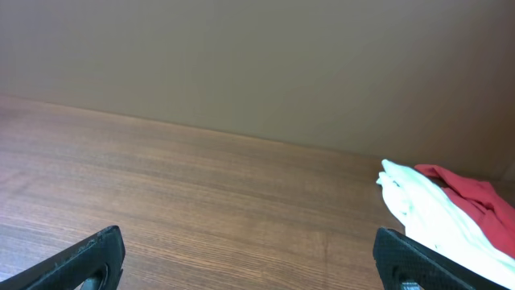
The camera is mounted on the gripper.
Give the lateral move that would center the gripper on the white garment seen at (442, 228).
right: 26.7 centimeters
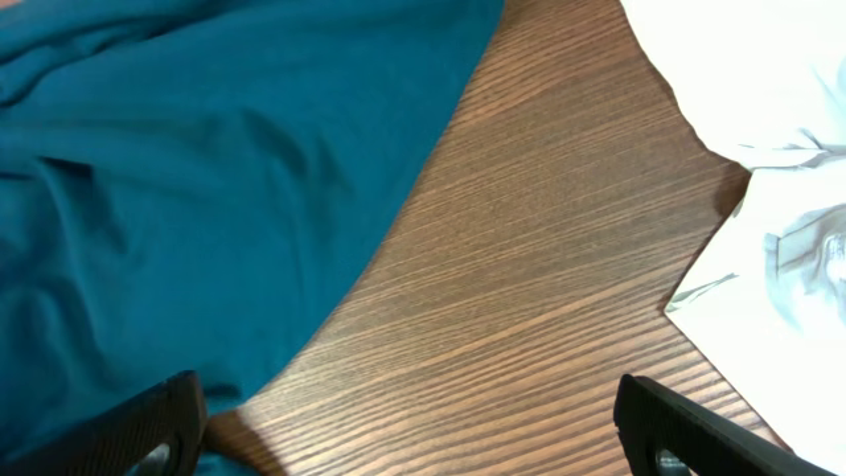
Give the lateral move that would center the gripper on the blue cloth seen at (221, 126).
left: 12.7 centimeters
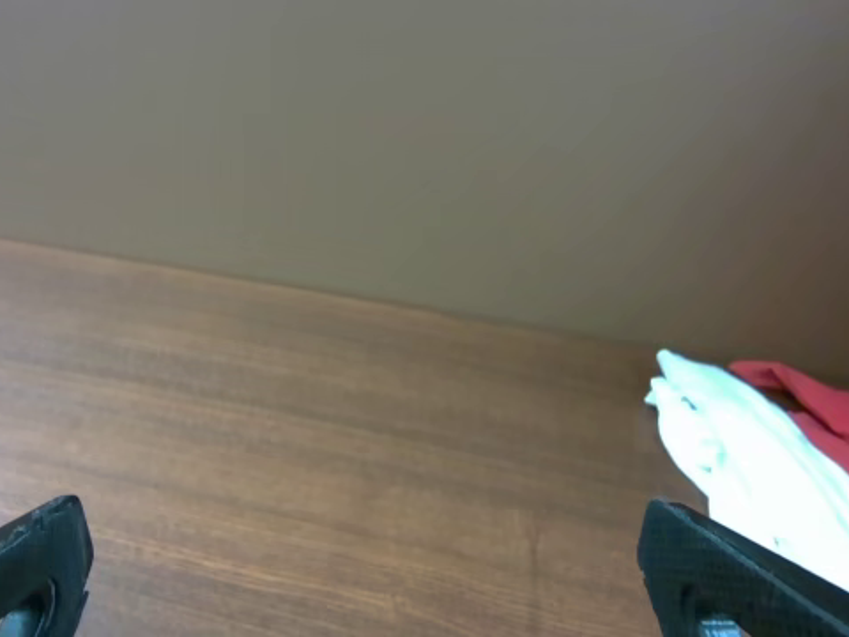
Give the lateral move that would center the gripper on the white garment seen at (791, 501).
right: 26.7 centimeters
